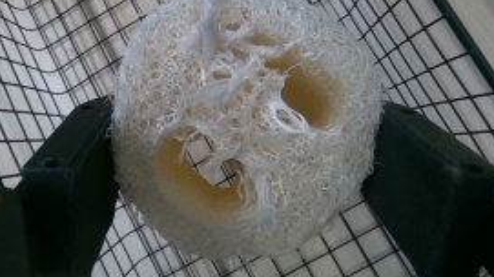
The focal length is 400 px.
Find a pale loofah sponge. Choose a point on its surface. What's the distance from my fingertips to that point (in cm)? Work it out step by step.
Where the fingertips would meet: at (233, 115), depth ≈ 11.2 cm
Pale loofah sponge: at (248, 79), depth ≈ 7.4 cm
Forward = object depth - fingertip depth = 7.4 - 11.2 = -3.8 cm
Right of the fingertips ≈ 0.0 cm
Down from the fingertips ≈ -0.9 cm
Total distance = sqrt(forward^2 + right^2 + down^2) = sqrt((-3.8)^2 + 0.0^2 + (-0.9)^2) = 3.9 cm
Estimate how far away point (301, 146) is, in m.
0.07
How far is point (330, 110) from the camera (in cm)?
7.9
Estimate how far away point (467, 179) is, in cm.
6.5
